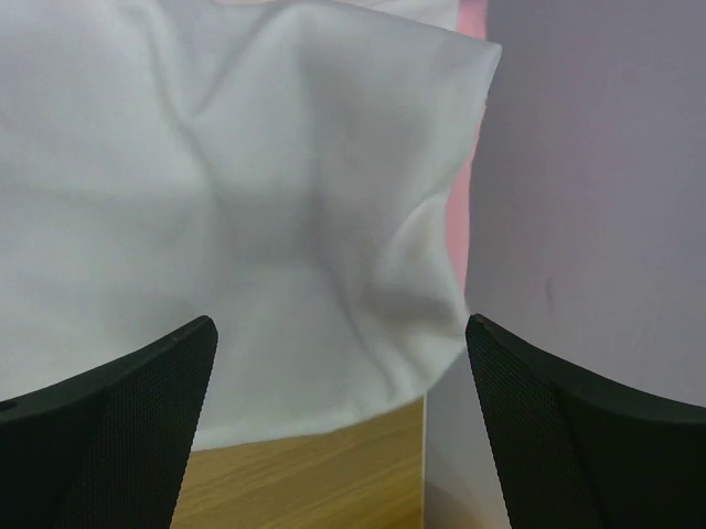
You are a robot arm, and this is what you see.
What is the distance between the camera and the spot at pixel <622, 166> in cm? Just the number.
22.8

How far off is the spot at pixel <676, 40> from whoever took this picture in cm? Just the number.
20.0

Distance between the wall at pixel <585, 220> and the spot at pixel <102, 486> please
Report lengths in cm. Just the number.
25.7

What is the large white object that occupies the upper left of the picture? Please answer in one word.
Cloth

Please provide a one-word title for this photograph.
Fabric

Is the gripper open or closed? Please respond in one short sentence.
The gripper is open.

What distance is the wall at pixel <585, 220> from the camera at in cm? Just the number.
25.0

